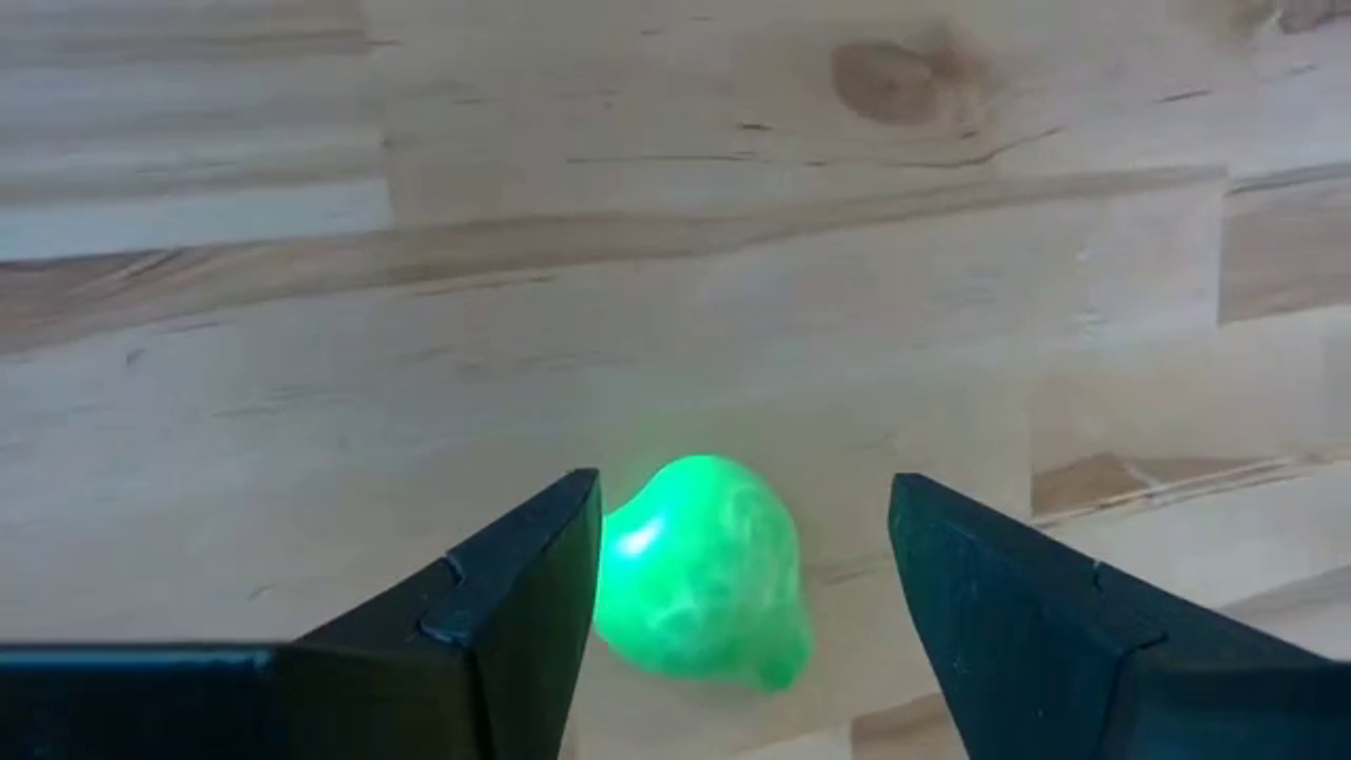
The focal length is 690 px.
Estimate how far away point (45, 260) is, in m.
0.110
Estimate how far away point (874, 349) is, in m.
0.157
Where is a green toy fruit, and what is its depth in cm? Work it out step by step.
Pixel: (701, 613)
Edges: (698, 678), (719, 459)
Apparent size = √((719 - 698)² + (678 - 459)²) = 220 px
Actual size ≈ 4.4 cm
Distance = focal length · actual size / apparent size = 690 · 4.4 / 220 = 13.8 cm
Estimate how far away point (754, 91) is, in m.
0.139
